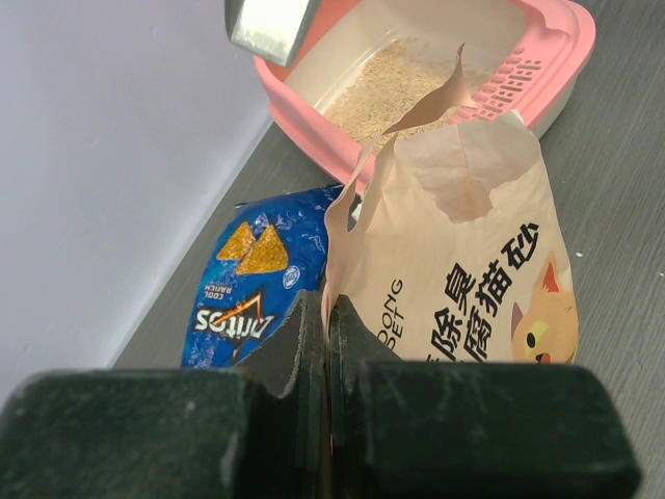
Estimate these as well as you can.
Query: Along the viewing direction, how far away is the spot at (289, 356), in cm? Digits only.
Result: 8.7
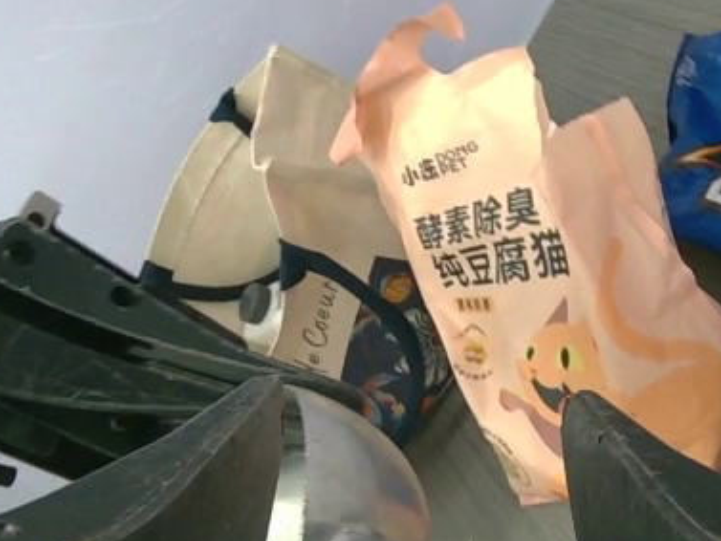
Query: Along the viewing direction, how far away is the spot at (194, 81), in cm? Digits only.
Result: 73.7
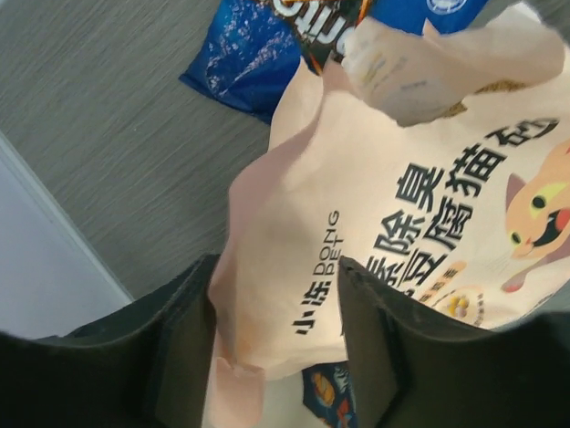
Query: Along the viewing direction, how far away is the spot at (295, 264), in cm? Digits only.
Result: 16.4
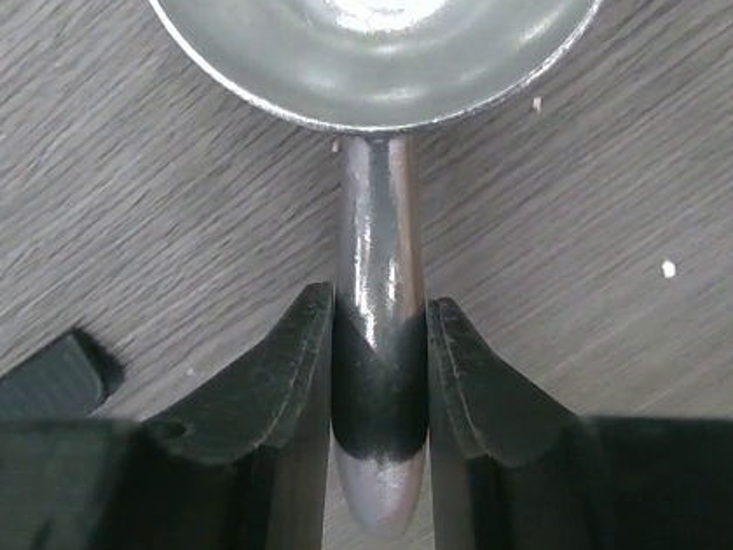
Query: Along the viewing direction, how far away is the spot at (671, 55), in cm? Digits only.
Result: 15.5
